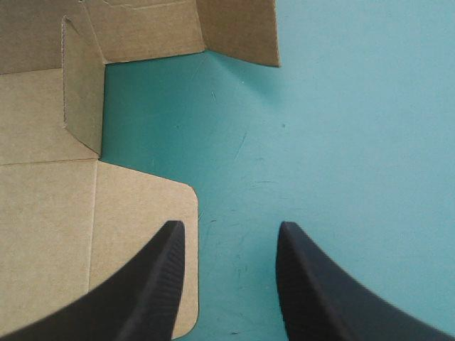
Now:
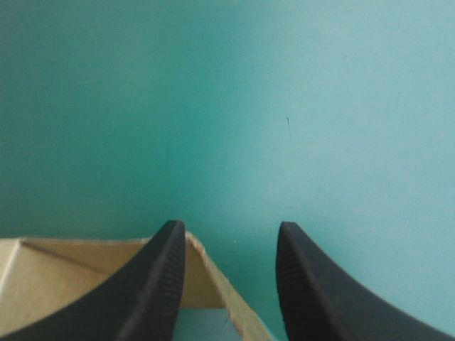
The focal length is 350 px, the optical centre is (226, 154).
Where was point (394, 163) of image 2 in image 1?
[403, 0]
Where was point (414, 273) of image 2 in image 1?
[427, 93]
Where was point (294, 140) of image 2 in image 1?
out of view
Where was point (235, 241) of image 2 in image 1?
[246, 82]
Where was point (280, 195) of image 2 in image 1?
[291, 36]
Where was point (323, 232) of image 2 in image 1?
[336, 65]
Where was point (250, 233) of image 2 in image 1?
[261, 73]
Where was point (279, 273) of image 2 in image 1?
on the gripper
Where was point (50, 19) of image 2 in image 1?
out of view
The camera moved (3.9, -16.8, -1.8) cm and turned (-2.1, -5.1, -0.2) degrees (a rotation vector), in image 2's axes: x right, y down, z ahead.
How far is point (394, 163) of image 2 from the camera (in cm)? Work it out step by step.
In image 1: (403, 0)
Lens distortion: small
Without the rotation = (403, 0) rotated by (2.1, 5.1, 0.2) degrees = (448, -23)
Parallax in y = -23 - 163 = -186 px
Pixels from centre = -23 - 154 = -177 px
Depth = (focal length · move down - pixels from centre · move ahead) / parallax = (350 · (-16.8) - (-177) · (-1.8)) / (-186) = (-5880 - 318.6) / (-186) = -6198.6 / (-186) = 33.3 cm
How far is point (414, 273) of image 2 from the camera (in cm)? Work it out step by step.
In image 1: (427, 93)
Lens distortion: small
Without the rotation = (427, 93) rotated by (2.1, 5.1, 0.2) degrees = (473, 77)
Parallax in y = 77 - 273 = -196 px
Pixels from centre = 77 - 154 = -77 px
Depth = (focal length · move down - pixels from centre · move ahead) / parallax = (350 · (-16.8) - (-77) · (-1.8)) / (-196) = (-5880 - 138.6) / (-196) = -6018.6 / (-196) = 30.7 cm
